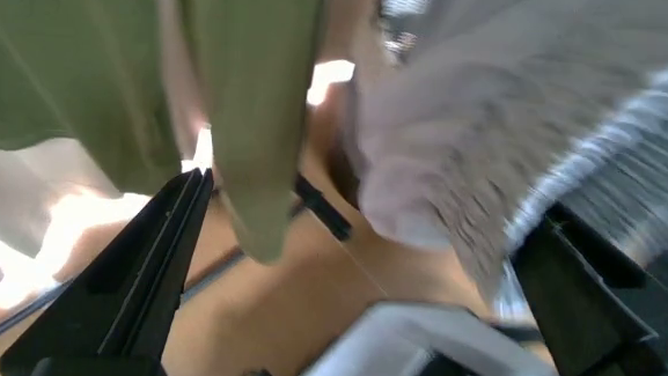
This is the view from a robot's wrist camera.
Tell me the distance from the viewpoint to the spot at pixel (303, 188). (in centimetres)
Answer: 91.1 centimetres
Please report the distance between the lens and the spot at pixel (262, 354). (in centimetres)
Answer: 74.5 centimetres
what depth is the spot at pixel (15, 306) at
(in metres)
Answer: 0.708 metres
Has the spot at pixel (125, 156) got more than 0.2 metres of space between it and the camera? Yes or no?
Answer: Yes
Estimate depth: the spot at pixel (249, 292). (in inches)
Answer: 31.3 inches
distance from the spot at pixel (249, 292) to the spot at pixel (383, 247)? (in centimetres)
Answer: 32.1 centimetres
